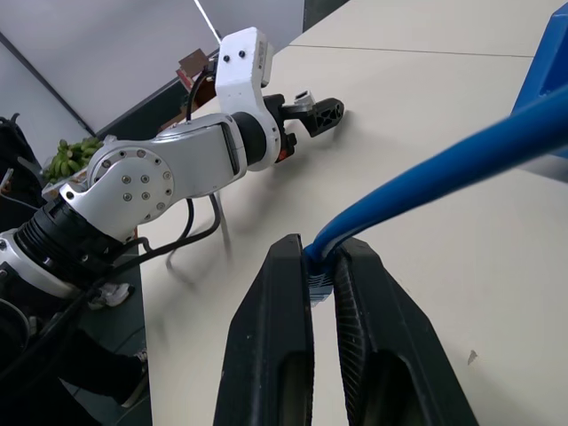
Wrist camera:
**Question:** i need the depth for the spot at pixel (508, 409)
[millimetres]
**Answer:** 139 mm, roughly.

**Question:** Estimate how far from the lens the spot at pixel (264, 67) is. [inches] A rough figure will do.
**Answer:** I'd estimate 12 in.

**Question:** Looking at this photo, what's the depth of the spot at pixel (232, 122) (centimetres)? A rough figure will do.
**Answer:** Somewhere near 28 cm.

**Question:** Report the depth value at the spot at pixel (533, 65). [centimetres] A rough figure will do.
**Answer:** I'd estimate 20 cm.

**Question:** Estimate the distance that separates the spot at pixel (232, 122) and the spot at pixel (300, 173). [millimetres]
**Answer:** The distance is about 92 mm.

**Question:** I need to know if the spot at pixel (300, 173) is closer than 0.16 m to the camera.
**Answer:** No

